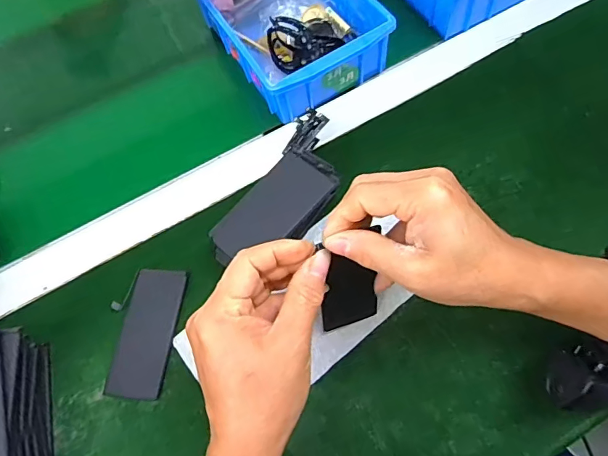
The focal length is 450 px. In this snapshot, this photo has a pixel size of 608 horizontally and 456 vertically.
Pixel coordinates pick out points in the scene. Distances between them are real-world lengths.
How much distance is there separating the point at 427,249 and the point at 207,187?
0.795 ft

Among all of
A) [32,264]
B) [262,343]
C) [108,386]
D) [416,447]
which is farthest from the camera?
[32,264]

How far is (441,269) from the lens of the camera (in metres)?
0.244

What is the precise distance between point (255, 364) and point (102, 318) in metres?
0.192

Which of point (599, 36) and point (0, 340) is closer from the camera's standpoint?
point (0, 340)

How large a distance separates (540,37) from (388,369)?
1.199ft

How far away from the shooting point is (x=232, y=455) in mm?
246

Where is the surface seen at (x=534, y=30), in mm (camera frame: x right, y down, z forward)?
(237, -203, 445)

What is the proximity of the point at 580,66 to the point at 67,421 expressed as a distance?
54.5cm

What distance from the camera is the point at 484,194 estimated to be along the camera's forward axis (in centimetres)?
38.8

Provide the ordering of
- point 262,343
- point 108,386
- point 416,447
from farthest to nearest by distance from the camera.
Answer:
point 108,386 > point 416,447 > point 262,343

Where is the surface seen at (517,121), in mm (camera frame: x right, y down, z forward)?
(204, -101, 417)

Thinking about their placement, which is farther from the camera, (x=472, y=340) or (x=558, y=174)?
(x=558, y=174)

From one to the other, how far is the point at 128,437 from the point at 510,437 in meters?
0.270

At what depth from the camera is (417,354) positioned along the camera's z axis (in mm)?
339

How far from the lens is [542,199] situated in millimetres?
378

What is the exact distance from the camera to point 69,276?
40.6 cm

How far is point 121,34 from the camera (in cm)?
52.1

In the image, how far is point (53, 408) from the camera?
0.361m

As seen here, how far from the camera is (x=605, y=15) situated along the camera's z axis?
441 millimetres

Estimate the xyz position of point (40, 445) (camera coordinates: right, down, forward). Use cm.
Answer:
(-18.5, 15.3, 33.9)

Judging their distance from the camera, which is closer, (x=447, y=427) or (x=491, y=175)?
(x=447, y=427)

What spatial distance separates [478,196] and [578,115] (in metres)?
0.130
